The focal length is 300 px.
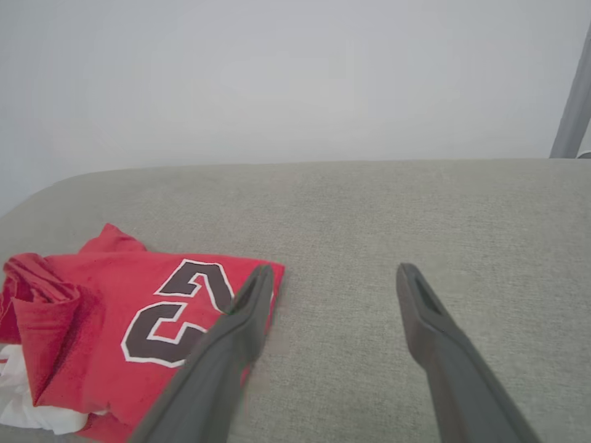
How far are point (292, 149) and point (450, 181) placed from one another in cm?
36.7

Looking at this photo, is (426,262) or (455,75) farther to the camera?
(455,75)

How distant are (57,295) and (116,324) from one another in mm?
55

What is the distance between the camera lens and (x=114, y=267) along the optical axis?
25.8 centimetres

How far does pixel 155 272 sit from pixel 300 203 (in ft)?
0.562

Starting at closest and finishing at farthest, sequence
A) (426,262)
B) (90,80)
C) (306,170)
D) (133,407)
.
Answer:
1. (133,407)
2. (426,262)
3. (306,170)
4. (90,80)

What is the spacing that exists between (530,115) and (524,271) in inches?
15.51

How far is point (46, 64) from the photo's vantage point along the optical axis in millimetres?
668

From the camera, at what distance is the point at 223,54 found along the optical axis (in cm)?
55.5

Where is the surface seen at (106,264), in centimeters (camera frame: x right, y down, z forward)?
(-15.3, 3.5, 26.2)

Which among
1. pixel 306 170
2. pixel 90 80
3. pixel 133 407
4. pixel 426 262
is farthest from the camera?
pixel 90 80

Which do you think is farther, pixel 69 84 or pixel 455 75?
pixel 69 84

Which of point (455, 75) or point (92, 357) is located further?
point (455, 75)

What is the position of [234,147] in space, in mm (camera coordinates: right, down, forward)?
(-130, -159, 675)

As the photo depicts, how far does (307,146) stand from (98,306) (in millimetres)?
480

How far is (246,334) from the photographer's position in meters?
0.082

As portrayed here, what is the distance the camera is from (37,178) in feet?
3.025

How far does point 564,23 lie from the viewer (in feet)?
1.265

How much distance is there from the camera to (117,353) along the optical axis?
196 mm

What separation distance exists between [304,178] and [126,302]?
0.261 metres

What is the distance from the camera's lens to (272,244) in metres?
0.316

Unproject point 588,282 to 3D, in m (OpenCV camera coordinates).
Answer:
(0.224, 0.047, 0.207)

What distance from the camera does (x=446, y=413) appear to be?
62 millimetres
